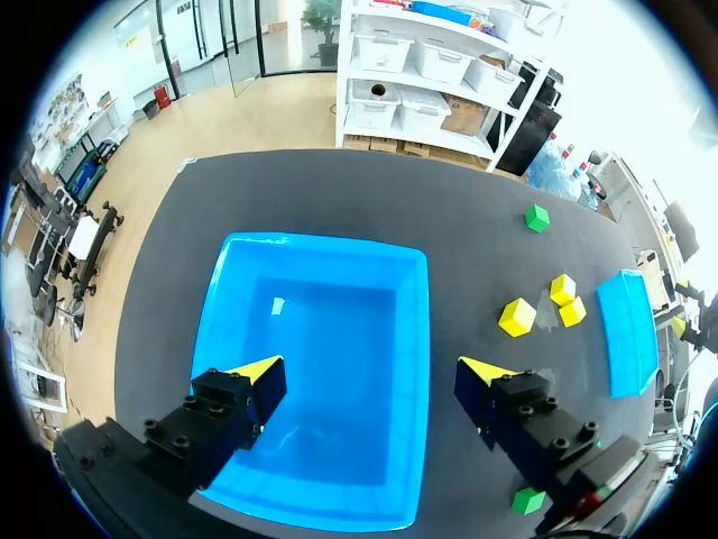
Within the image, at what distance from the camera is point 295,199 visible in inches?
11.20

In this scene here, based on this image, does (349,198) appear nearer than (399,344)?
No

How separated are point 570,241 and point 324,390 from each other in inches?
19.00

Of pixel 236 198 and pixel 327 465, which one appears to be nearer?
pixel 327 465

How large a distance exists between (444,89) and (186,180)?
129.7 centimetres

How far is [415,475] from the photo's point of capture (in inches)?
4.73

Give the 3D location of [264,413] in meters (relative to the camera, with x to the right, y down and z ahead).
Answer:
(-0.044, 0.058, 0.079)

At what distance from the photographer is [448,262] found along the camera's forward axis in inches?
10.73

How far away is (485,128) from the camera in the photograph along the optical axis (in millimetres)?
1474

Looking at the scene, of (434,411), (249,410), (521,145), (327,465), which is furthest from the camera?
(521,145)

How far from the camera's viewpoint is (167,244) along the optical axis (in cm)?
23.9

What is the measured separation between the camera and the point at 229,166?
0.302 metres

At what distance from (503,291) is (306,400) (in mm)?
258

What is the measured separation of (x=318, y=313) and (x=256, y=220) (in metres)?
0.145

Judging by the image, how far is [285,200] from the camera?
283 millimetres

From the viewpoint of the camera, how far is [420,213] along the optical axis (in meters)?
0.297

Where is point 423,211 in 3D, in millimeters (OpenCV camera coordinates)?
(71, -83, 299)

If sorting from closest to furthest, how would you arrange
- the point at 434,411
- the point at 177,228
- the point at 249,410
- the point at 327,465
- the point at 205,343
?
the point at 249,410, the point at 205,343, the point at 327,465, the point at 434,411, the point at 177,228

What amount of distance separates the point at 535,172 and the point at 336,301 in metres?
2.000

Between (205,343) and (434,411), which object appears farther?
(434,411)

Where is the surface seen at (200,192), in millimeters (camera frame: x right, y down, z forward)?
(-259, -126, 277)

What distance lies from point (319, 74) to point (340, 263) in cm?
304.6

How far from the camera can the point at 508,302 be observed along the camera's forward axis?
0.855ft
